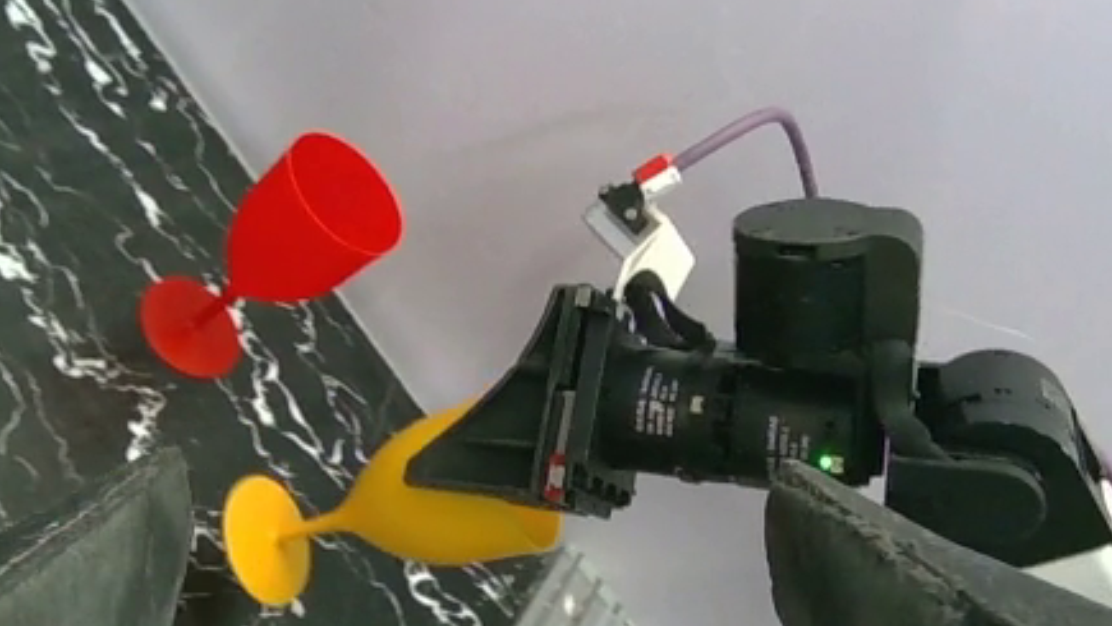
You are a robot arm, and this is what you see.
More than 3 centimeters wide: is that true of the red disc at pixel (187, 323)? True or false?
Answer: true
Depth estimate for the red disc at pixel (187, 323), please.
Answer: It's roughly 66.2 centimeters from the lens.
